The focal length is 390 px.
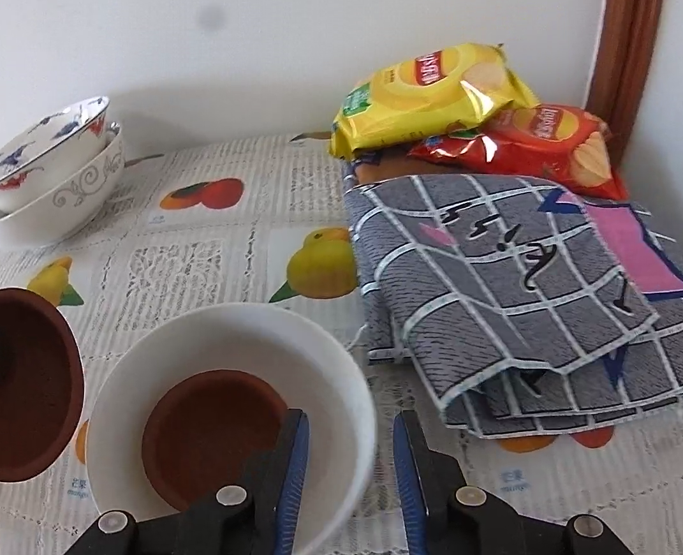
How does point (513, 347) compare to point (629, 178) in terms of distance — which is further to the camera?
point (629, 178)

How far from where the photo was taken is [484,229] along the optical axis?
24.5 centimetres

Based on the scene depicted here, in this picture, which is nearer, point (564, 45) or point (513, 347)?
point (513, 347)

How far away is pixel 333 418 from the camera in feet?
0.51

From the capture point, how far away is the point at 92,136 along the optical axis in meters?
0.31

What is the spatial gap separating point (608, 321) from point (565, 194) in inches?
4.05

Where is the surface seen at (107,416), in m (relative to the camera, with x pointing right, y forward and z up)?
(-0.104, 0.143, -0.058)

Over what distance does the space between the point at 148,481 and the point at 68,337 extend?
0.07 meters

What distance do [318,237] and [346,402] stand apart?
16.1 cm

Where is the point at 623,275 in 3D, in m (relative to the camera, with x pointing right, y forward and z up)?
(0.190, 0.217, 0.007)

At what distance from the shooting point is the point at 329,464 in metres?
0.14

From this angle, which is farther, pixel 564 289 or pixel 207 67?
pixel 207 67

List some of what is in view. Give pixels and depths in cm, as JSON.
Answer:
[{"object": "white bowl", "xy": [344, 372], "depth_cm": 15.7}, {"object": "tilted brown clay bowl", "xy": [15, 382], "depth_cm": 11.1}]

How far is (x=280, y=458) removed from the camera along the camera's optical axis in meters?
0.09

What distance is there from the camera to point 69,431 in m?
0.10

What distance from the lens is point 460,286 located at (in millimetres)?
189

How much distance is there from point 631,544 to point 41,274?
47.9 centimetres

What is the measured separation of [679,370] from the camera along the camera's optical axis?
0.17 meters
